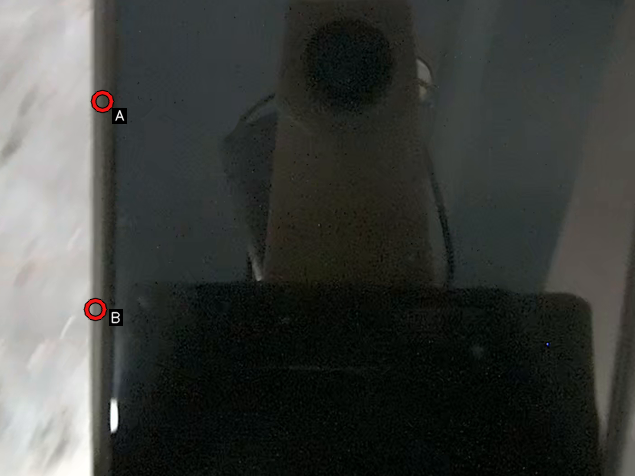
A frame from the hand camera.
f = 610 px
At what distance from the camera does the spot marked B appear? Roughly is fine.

12 cm

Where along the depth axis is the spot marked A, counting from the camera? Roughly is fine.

11 cm

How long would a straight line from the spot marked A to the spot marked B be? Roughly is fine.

4 cm

